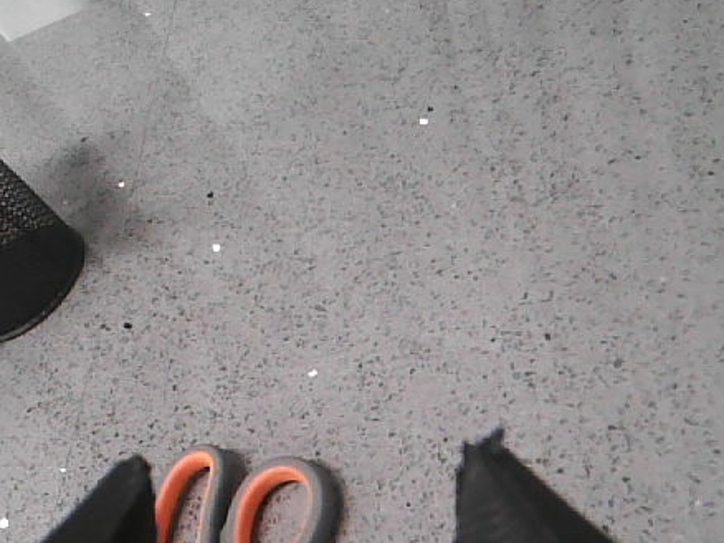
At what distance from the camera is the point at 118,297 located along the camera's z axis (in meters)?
0.410

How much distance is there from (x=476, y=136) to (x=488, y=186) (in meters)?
0.033

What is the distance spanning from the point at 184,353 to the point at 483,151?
164 millimetres

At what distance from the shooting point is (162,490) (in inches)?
12.23

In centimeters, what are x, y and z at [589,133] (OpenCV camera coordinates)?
(9.6, -5.8, 35.2)

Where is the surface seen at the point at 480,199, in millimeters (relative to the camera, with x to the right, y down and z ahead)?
(51, -31, 354)

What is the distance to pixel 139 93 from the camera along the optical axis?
1.733ft

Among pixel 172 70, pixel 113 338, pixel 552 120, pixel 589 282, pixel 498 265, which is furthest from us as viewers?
pixel 172 70

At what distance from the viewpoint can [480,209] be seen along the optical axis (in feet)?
1.148

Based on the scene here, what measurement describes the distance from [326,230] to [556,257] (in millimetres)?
110

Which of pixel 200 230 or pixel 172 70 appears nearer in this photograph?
pixel 200 230

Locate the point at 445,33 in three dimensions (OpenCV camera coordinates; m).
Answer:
(0.044, -0.125, 0.434)

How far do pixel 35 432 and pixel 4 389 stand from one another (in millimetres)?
42

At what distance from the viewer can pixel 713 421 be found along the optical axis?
0.259 metres

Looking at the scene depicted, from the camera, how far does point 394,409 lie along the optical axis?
306 mm

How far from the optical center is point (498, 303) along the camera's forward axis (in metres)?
0.317

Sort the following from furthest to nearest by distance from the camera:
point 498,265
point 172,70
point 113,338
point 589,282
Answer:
point 172,70 → point 113,338 → point 498,265 → point 589,282

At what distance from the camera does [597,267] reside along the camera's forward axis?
0.310 meters

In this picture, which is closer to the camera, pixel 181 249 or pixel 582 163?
pixel 582 163

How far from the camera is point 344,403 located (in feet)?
1.038

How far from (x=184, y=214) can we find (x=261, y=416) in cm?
14.7

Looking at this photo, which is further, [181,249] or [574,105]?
[181,249]

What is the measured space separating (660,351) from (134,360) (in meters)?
0.230
